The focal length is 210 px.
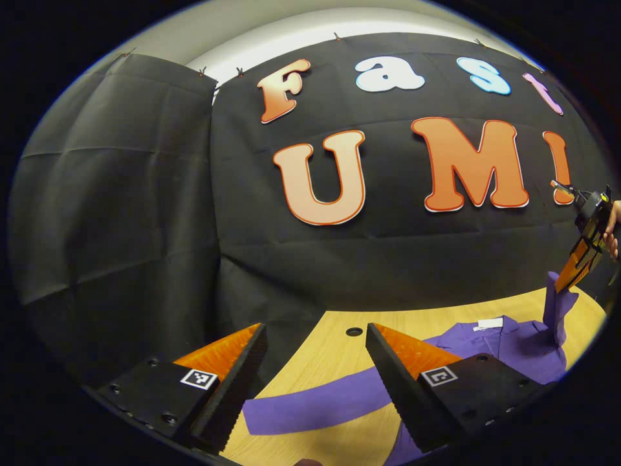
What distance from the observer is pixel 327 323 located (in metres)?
0.685

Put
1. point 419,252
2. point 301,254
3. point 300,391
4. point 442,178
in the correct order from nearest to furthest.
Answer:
point 300,391 → point 442,178 → point 419,252 → point 301,254

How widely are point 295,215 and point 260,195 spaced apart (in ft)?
0.623

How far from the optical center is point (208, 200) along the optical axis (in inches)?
34.20

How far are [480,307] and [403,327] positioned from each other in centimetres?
30.9

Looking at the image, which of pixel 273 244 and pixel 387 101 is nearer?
pixel 387 101

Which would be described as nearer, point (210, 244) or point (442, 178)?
point (442, 178)

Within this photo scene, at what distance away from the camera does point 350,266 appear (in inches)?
28.41

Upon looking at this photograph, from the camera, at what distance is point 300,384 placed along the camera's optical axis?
366mm

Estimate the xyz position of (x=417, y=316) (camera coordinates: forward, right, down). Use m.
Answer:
(0.609, 0.379, 0.334)

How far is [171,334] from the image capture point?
1.831ft

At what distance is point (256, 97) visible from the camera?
2.487ft

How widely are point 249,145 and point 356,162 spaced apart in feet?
1.595

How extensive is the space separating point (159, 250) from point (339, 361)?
717mm

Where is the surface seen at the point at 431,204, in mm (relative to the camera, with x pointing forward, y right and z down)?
(554, 372, -100)

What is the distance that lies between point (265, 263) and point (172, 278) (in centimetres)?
40.6

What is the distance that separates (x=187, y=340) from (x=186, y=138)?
96.5cm

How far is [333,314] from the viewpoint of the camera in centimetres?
75.9

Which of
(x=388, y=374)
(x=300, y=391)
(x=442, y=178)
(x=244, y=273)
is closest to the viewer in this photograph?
(x=388, y=374)

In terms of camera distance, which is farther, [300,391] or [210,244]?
[210,244]

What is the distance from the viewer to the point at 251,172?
0.820 m

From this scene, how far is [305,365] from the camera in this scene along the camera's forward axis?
44.8 centimetres

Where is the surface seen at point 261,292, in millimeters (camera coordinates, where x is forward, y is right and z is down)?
(879, -224, 301)
